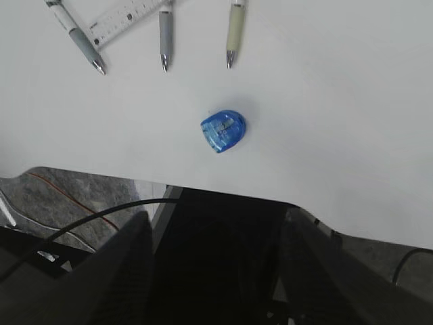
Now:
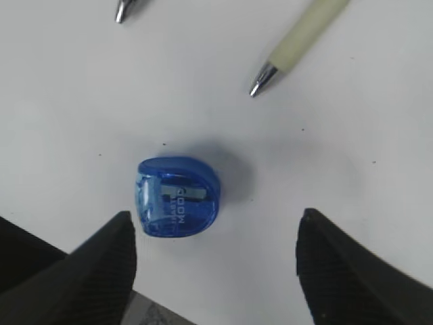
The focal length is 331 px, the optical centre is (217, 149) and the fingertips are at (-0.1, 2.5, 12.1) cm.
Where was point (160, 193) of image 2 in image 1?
[215, 133]
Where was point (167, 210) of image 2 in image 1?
[221, 139]
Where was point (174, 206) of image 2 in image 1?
[223, 136]
